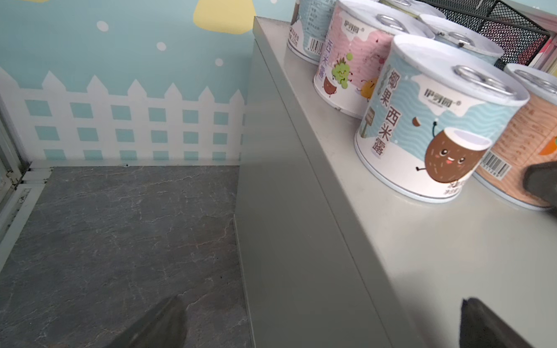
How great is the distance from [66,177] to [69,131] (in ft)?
0.271

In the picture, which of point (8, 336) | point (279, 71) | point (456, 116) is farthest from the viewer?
point (8, 336)

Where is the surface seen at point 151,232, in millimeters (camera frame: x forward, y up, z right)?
(516, -90, -208)

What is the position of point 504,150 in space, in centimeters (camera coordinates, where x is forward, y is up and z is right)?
(15.8, 1.4, 14.4)

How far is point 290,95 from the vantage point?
8.56 inches

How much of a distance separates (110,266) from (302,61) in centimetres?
41.0

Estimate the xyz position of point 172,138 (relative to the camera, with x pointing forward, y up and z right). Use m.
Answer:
(0.635, 0.073, -0.220)

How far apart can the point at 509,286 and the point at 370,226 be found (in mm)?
68

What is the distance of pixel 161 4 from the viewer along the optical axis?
0.473 metres

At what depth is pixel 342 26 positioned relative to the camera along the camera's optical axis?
178 millimetres

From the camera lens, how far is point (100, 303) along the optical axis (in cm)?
43.2

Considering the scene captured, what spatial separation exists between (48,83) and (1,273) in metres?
0.279

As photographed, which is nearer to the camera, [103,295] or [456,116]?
[456,116]

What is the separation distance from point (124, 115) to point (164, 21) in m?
0.193

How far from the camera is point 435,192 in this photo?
0.144 metres

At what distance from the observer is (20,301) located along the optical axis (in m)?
0.424

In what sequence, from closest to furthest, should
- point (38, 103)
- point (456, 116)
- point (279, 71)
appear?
1. point (456, 116)
2. point (279, 71)
3. point (38, 103)

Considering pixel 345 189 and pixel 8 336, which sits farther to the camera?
pixel 8 336

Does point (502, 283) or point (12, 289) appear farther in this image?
point (12, 289)

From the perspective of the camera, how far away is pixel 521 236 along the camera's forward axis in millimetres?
142

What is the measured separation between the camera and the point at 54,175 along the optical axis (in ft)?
1.870

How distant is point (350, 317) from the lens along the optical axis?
14.4cm

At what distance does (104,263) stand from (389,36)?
1.613ft
